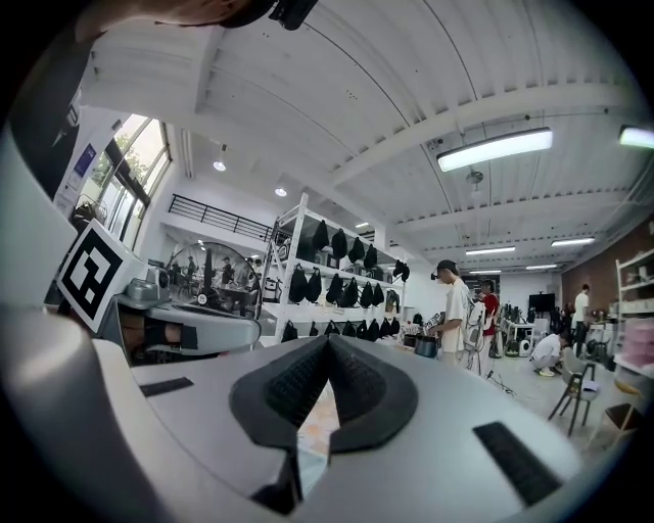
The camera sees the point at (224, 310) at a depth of 92 cm.
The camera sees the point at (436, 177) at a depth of 177 cm.
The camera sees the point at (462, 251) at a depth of 372 cm.
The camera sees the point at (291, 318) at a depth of 108 cm.
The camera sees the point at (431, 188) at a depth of 201 cm.
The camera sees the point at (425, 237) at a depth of 367 cm.
